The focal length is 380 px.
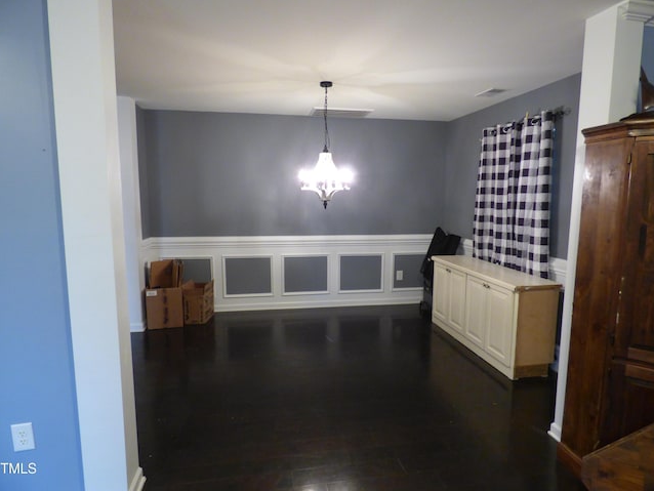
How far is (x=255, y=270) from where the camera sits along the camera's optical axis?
191 inches

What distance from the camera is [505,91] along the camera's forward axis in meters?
3.59

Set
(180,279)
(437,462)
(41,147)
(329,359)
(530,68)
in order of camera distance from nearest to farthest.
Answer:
(41,147)
(437,462)
(530,68)
(329,359)
(180,279)

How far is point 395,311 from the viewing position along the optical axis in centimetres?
492

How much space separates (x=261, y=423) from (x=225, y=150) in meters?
3.28

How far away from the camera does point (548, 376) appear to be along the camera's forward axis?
3.21 m

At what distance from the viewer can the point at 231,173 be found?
15.4 feet

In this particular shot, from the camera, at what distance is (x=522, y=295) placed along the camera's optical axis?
3.05m

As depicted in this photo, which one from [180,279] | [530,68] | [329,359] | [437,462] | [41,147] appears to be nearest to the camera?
[41,147]

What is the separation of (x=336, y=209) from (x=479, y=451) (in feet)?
10.8

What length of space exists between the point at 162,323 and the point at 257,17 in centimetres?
335

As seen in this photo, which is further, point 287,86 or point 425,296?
point 425,296

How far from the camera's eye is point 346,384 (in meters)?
3.05

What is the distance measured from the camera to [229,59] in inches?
109

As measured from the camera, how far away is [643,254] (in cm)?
182

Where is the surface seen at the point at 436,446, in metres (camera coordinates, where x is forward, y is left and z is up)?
(2.31, -0.66, -1.22)

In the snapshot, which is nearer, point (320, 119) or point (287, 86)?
point (287, 86)

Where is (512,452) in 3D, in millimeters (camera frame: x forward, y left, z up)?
(2277, -1104, -1236)

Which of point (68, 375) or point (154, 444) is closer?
point (68, 375)

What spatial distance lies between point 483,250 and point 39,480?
4.00 meters

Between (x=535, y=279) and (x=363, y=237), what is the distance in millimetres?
2273

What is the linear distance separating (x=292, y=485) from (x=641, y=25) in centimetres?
305

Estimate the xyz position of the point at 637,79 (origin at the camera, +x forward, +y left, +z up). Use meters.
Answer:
(2.04, -1.66, 0.89)
